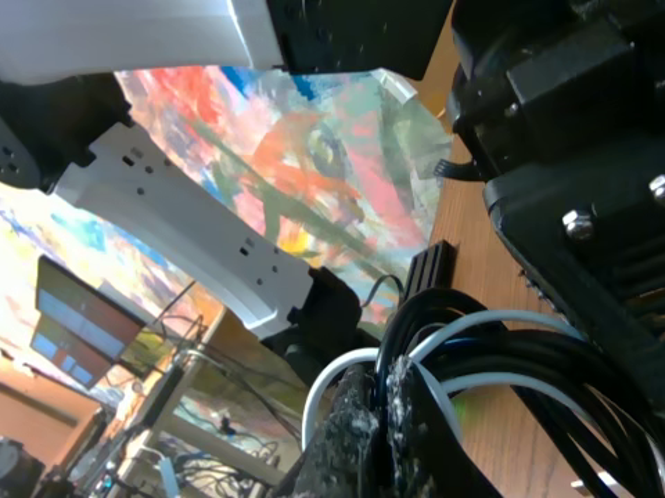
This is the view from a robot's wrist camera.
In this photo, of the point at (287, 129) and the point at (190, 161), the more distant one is the point at (190, 161).
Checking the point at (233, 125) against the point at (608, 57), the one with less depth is the point at (608, 57).
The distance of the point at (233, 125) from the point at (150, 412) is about 35.8 in.
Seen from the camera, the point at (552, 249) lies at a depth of 4.2 in.
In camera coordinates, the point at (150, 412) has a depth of 55.2 in.
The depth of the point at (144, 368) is 76.5 in.
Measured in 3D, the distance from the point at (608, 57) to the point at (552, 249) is 1.8 in.
